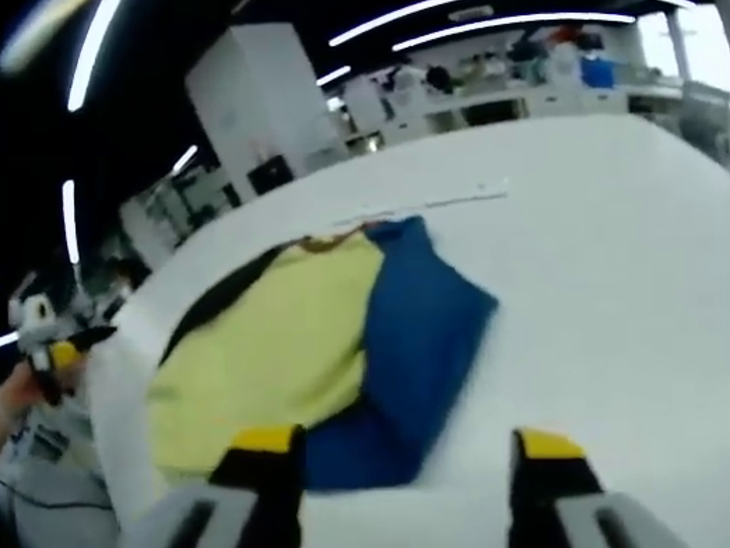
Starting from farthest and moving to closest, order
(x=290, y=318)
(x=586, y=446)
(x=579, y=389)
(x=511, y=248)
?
(x=290, y=318) > (x=511, y=248) > (x=579, y=389) > (x=586, y=446)

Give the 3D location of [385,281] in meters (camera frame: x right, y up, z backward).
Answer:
(0.017, -0.007, -0.252)

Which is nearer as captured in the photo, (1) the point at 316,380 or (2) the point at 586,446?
(2) the point at 586,446

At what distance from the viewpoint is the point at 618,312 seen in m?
0.148

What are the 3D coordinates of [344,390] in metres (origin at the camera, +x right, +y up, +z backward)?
(-0.015, -0.078, -0.187)

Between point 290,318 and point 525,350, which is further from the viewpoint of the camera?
point 290,318

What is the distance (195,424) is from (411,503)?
0.218 meters

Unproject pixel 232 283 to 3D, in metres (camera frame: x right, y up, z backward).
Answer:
(-0.212, -0.012, -0.437)

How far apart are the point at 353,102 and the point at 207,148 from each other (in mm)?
1907

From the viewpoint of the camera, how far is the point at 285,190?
1141mm

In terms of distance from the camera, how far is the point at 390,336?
0.196 meters

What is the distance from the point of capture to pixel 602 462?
0.286ft

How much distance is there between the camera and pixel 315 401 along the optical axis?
7.44 inches

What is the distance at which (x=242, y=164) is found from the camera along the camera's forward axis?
113.68 inches

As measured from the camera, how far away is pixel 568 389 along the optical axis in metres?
0.130

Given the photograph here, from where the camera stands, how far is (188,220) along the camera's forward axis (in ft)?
17.856

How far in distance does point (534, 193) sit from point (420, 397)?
31.5 centimetres

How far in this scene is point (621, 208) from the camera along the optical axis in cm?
22.9

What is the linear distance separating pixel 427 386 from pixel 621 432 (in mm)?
118

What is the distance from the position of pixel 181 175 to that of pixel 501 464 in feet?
22.219

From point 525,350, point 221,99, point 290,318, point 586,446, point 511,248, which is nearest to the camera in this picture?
point 586,446

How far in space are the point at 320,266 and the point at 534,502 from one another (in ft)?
1.173
